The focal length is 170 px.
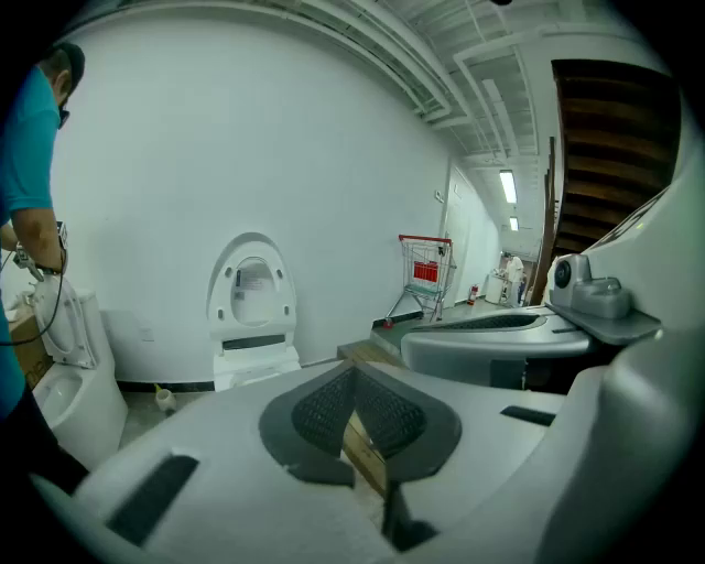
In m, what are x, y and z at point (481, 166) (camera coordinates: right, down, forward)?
(2.007, -1.763, 1.927)

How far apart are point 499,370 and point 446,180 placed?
96.64 inches

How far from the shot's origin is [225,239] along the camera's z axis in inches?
27.79

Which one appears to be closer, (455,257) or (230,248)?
(230,248)

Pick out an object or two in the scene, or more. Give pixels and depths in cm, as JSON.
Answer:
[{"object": "upright seat", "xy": [252, 292], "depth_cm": 76.2}]

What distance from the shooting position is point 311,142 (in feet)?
2.720

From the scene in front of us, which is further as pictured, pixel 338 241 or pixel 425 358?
pixel 338 241

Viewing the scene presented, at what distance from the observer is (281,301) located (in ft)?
2.559

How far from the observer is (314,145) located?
2.779 feet

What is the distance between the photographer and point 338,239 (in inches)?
43.04

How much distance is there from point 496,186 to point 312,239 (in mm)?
4285

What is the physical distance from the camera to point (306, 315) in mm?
1070

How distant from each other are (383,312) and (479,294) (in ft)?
12.612

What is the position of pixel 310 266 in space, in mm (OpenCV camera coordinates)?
(-267, -84, 1013)

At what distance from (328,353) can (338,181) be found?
1257 mm

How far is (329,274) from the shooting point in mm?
1110

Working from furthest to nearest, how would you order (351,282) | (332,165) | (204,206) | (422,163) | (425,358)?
(422,163) > (351,282) > (332,165) > (204,206) > (425,358)

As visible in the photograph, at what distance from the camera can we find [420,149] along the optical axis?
139.3 cm
